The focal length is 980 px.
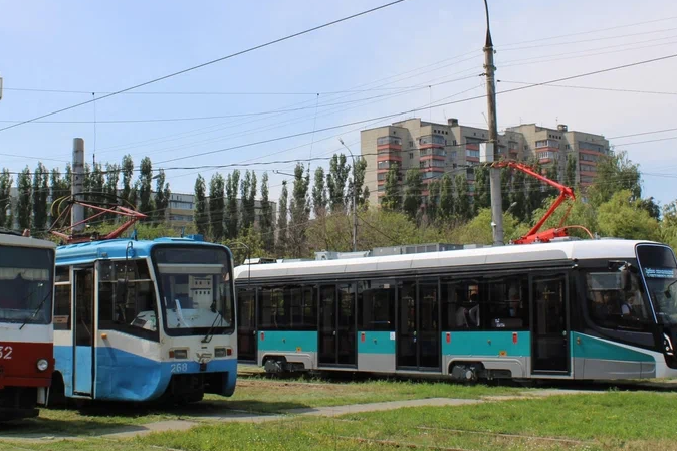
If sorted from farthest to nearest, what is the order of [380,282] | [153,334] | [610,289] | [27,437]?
[380,282] → [610,289] → [153,334] → [27,437]

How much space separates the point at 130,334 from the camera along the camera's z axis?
54.4 ft

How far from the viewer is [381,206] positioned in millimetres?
72750

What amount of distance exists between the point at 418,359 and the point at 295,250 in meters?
44.2

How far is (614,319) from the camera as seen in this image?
20.3m

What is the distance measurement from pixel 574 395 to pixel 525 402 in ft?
5.38

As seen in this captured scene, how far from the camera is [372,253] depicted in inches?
980

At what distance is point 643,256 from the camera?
66.3ft

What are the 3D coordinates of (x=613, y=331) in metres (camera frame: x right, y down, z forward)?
(5.56, 2.15, 20.22)

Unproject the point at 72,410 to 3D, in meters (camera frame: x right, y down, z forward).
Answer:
(-4.95, 3.44, 18.17)

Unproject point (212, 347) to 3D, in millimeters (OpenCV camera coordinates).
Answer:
(-2184, 2098, 16919)

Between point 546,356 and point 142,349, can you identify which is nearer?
point 142,349

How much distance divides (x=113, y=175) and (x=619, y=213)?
35.8m

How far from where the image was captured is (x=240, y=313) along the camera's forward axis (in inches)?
1079

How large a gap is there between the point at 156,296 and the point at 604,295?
9.31 meters

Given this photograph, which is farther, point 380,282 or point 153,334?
point 380,282

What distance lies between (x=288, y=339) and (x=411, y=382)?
4.63 meters

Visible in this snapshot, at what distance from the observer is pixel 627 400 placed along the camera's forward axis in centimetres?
1715

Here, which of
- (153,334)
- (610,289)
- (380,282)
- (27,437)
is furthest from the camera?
(380,282)

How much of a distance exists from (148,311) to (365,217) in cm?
4985

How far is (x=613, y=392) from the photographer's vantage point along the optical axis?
747 inches

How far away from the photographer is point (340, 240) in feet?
203

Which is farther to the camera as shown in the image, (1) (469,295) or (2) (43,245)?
(1) (469,295)
